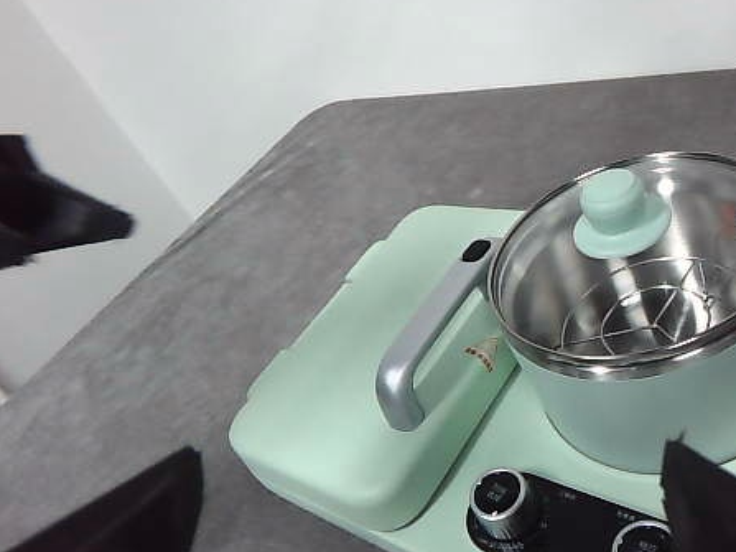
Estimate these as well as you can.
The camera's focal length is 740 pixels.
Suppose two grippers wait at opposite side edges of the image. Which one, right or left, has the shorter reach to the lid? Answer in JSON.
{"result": "right"}
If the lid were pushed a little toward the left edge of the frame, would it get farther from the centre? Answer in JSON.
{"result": "no"}
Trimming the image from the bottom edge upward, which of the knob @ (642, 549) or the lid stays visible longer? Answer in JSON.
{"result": "the lid"}
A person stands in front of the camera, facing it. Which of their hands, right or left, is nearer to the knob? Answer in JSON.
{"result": "left"}
